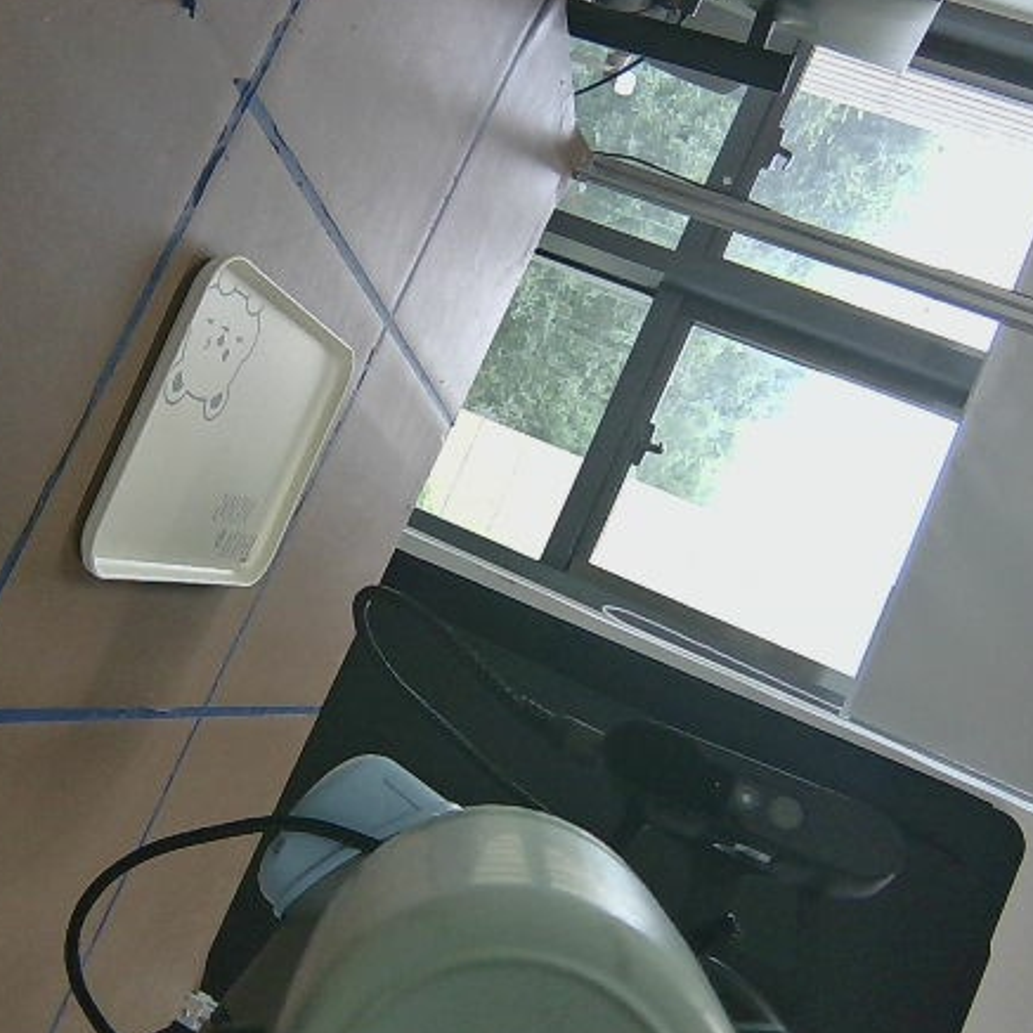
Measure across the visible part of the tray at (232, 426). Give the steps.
Real size ≈ 22.1 cm
Opposite edges: (163, 579), (287, 298)
Apparent size = √((287 - 163)² + (579 - 298)²) = 307 px
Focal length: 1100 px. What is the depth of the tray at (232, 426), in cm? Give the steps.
Depth = focal length × real size / apparent size = 1100 × 22.1 / 307 = 79.2 cm
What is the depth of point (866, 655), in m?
2.381
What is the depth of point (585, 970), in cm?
28.7
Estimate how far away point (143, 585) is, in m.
0.772
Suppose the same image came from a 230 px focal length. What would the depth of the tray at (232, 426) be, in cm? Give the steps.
Depth = focal length × real size / apparent size = 230 × 22.1 / 307 = 16.6 cm
